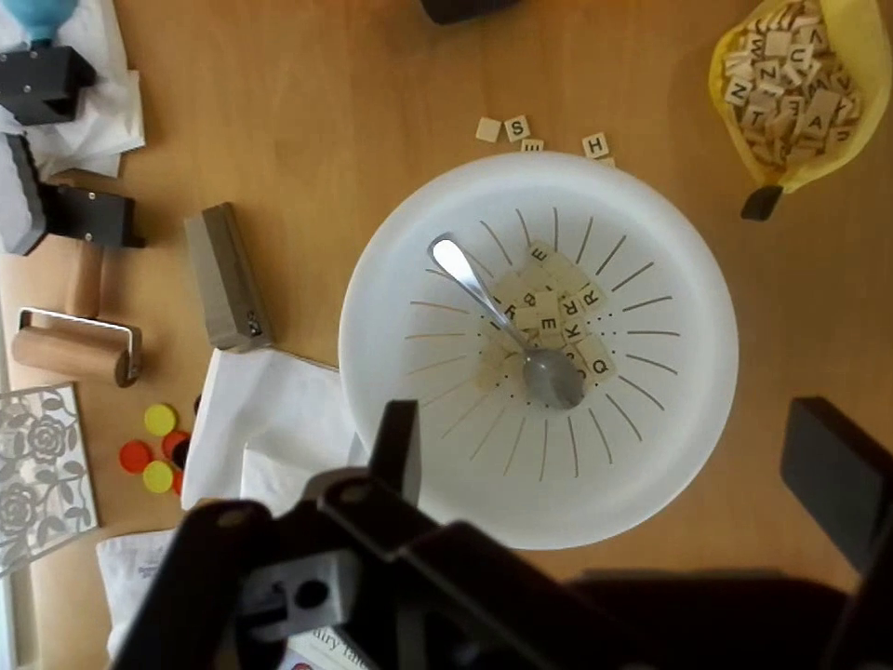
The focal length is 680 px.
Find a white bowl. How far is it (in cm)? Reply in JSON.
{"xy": [677, 409], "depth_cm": 49.6}
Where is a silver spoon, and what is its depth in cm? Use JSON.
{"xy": [553, 376], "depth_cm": 57.0}
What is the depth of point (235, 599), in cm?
9.1
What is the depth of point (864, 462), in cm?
12.8
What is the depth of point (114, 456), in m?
0.71
